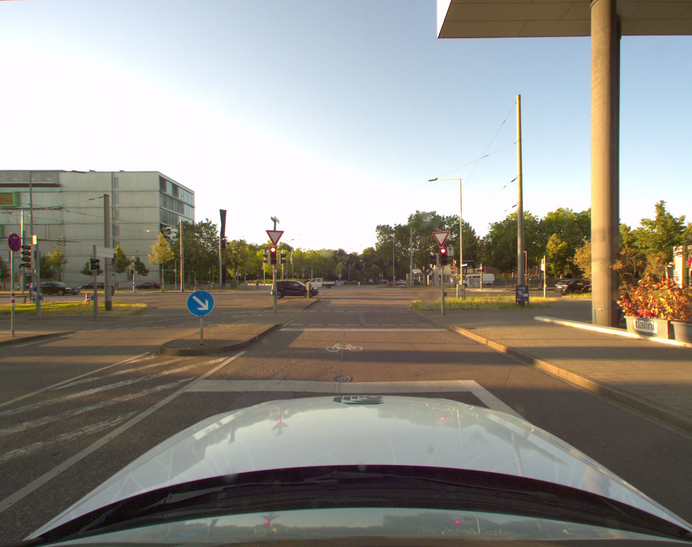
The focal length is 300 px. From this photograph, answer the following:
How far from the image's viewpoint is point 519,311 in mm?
14471

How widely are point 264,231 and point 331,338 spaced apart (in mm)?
7661

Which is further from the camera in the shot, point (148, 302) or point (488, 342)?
point (148, 302)

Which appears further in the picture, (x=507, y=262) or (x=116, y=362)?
(x=507, y=262)

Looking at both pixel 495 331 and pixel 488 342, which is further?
pixel 495 331

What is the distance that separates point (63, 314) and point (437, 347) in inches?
766

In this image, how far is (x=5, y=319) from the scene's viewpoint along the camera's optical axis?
14477 mm

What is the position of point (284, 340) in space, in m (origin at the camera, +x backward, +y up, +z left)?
(-8.20, -1.78, 1.64)

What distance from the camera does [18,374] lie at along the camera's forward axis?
18.5 feet

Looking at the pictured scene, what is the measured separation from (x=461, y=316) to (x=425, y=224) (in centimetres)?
5349

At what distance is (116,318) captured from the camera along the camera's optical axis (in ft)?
50.1

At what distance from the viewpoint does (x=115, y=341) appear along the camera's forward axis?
8881 mm

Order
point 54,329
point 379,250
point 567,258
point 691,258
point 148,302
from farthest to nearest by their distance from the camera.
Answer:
point 379,250, point 148,302, point 54,329, point 567,258, point 691,258

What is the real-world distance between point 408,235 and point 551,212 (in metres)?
30.9

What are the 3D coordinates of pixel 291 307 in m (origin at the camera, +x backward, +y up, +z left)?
(-16.92, -1.89, 2.99)

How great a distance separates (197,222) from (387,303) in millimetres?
66887

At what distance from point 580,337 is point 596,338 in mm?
303

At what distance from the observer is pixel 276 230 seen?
1435cm

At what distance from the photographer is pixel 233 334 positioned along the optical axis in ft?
27.5

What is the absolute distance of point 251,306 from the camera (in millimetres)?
19352

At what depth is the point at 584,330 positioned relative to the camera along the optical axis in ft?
27.0

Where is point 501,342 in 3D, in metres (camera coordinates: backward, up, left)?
(-6.98, -1.62, -3.68)

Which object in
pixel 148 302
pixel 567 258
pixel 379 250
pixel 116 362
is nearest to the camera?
pixel 116 362
